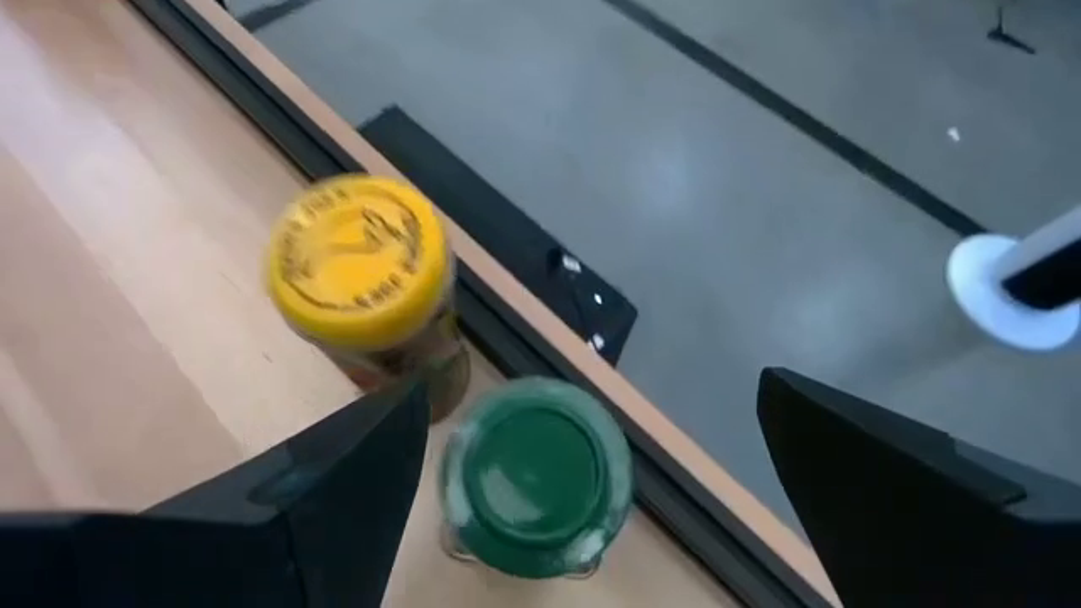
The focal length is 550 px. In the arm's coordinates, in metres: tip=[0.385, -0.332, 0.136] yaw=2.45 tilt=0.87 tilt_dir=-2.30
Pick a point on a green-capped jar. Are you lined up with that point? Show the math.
Green-capped jar: pixel (534, 473)
Where the gripper would land if it went straight down: (576, 432)
Offset right in the picture ~ -0.009 m
Offset up in the picture ~ -0.009 m
Picture right, in the arm's axes = (cos(yaw), sin(yaw)) = (cos(2.45), sin(2.45)) = (-0.770, 0.638)
Picture up, in the arm's axes = (-sin(yaw), cos(yaw)) = (-0.638, -0.770)
Move = offset right * picture right + offset up * picture up = -0.009 * (-0.770, 0.638) + (-0.009) * (-0.638, -0.770) = (0.013, 0.001) m
Goal = tip + move = (0.385, -0.332) + (0.013, 0.001) = (0.398, -0.331) m
Length of the move = sqrt(0.013**2 + 0.001**2) = 0.013 m
Lined up (within 0.02 m)? 0.013 < 0.02, so yes
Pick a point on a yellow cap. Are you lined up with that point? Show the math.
Yellow cap: pixel (358, 260)
Where the gripper would land if it went straight down: (576, 432)
Offset right in the picture ~ -0.056 m
Offset up in the picture ~ 0.043 m
Picture right, in the arm's axes = (cos(yaw), sin(yaw)) = (cos(2.45), sin(2.45)) = (-0.770, 0.638)
Picture up, in the arm's axes = (-sin(yaw), cos(yaw)) = (-0.638, -0.770)
Move = offset right * picture right + offset up * picture up = -0.056 * (-0.770, 0.638) + 0.043 * (-0.638, -0.770) = (0.016, -0.069) m
Goal = tip + move = (0.385, -0.332) + (0.016, -0.069) = (0.401, -0.401) m
Length of the move = sqrt(0.016**2 + (-0.069)**2) = 0.071 m
Lined up (within 0.02 m)? 0.071 >= 0.02, so no
